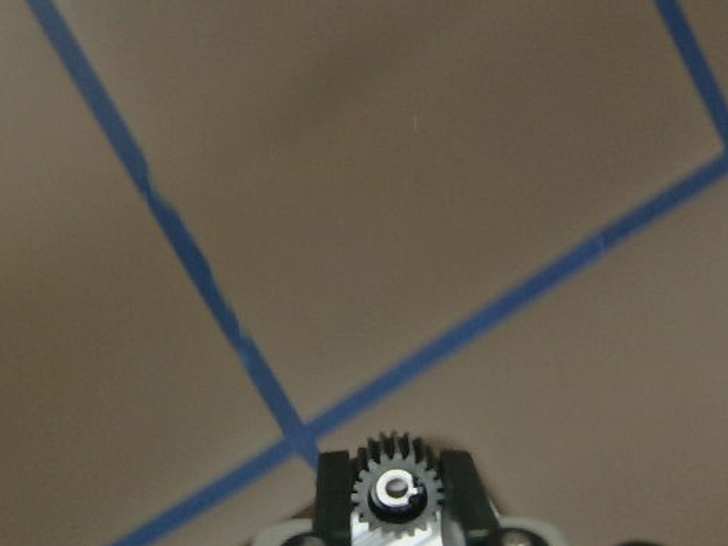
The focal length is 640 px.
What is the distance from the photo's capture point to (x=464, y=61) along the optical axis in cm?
28.9

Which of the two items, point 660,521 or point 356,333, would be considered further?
point 660,521

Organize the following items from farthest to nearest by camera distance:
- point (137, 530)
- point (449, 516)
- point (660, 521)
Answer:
point (660, 521)
point (137, 530)
point (449, 516)

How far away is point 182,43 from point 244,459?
189mm

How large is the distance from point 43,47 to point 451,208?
19.2cm

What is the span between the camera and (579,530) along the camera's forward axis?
316mm

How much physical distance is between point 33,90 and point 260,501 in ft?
0.69

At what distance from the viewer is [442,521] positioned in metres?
0.13

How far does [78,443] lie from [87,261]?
0.08 metres

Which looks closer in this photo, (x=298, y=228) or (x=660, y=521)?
(x=298, y=228)

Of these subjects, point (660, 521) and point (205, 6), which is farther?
point (660, 521)

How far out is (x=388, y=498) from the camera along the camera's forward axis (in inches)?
5.62

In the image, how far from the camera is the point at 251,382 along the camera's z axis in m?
0.29

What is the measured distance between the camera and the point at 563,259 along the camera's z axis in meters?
0.30

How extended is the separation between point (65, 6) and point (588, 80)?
0.23 metres

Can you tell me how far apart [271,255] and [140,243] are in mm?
58

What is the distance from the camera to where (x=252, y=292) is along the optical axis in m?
0.29

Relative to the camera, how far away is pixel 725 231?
308 mm

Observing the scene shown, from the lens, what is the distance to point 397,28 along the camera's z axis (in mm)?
285

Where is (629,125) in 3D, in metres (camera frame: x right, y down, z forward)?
(0.122, -0.068, 0.299)

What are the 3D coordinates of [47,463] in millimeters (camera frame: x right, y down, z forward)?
(-144, 87, 291)

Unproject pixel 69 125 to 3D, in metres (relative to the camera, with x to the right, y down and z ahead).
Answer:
(-0.128, -0.065, 0.276)

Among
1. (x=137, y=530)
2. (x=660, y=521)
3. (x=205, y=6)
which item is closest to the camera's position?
(x=205, y=6)
